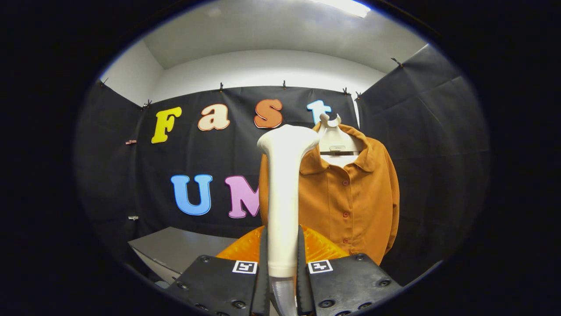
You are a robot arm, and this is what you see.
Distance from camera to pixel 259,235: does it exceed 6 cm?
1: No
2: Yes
2

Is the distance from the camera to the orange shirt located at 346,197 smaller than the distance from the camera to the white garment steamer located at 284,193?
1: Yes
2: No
2

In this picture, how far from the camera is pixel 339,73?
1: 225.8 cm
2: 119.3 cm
2

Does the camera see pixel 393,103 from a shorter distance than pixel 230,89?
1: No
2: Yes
2

